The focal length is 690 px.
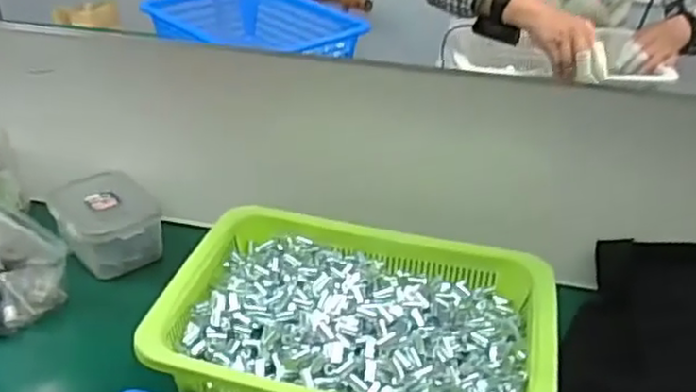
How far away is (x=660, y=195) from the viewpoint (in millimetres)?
757

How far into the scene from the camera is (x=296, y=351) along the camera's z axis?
20.66 inches

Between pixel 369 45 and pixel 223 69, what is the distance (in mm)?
1224

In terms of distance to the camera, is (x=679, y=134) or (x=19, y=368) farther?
(x=679, y=134)

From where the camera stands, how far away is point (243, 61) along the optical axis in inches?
35.98

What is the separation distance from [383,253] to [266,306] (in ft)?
0.526

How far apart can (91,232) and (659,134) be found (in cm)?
60.0

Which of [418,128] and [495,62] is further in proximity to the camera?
[495,62]

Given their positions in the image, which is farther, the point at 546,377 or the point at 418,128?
the point at 418,128

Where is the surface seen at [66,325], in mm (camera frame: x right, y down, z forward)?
(-296, 136, 692)

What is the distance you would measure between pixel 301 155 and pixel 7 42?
39.2cm

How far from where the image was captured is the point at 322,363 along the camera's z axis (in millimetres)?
512

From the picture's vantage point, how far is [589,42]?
982mm

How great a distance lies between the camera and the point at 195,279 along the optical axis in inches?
23.64

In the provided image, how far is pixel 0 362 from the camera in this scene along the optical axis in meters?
0.642

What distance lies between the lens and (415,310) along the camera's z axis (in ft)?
1.847

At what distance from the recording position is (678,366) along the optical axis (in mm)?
629

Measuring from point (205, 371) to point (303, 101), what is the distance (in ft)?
1.643

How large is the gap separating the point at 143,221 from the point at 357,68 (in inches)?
14.33

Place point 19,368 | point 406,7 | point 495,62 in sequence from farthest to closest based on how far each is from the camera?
point 406,7 > point 495,62 > point 19,368

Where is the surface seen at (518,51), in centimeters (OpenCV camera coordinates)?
(28.1, -23.7, 119.7)

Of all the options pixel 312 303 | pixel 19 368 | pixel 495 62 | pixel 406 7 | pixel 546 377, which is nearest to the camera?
pixel 546 377

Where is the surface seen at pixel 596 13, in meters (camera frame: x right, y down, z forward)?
(0.439, -0.321, 1.297)
